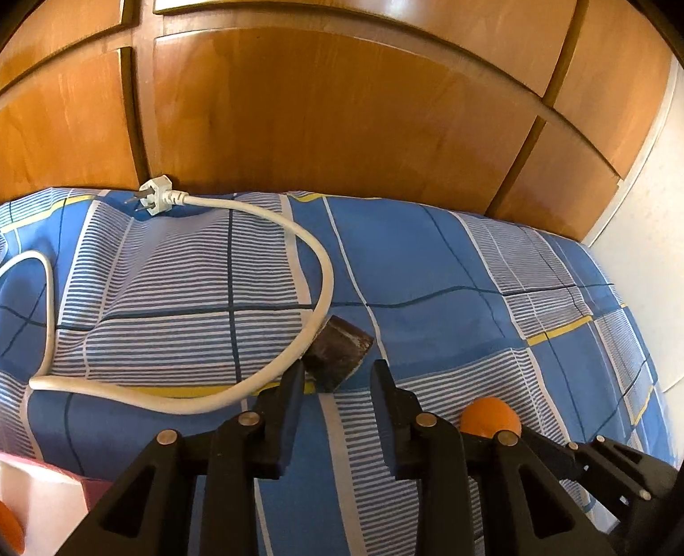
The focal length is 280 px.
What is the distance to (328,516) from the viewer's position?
0.09m

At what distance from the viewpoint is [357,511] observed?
0.298 ft

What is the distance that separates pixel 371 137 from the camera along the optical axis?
0.700ft

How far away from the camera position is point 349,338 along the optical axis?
121mm

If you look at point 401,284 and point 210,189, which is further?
point 210,189

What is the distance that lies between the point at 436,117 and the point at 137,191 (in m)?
0.27

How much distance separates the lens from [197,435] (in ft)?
0.22

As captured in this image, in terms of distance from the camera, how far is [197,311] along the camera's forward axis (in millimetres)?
127

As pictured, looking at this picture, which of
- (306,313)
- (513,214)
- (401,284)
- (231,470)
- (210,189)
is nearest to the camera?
(231,470)

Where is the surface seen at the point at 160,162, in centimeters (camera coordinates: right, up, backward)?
(-14.9, 9.9, -17.7)

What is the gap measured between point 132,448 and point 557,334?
0.32m

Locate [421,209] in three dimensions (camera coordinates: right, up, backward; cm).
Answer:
(7.3, 6.3, -23.7)

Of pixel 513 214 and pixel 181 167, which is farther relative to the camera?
pixel 513 214

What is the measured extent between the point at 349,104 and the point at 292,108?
4.4cm

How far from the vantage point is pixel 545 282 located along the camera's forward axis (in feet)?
0.78

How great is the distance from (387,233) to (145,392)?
190mm

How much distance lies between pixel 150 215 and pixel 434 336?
0.761ft

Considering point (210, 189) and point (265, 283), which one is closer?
point (265, 283)

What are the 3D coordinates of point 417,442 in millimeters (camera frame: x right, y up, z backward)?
(23, -48, -68)

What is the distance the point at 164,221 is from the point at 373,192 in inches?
7.41

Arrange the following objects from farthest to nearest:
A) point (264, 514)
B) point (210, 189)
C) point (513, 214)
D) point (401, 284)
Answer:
point (513, 214), point (210, 189), point (401, 284), point (264, 514)

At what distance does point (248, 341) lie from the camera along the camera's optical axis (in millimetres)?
126

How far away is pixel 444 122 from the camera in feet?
0.69
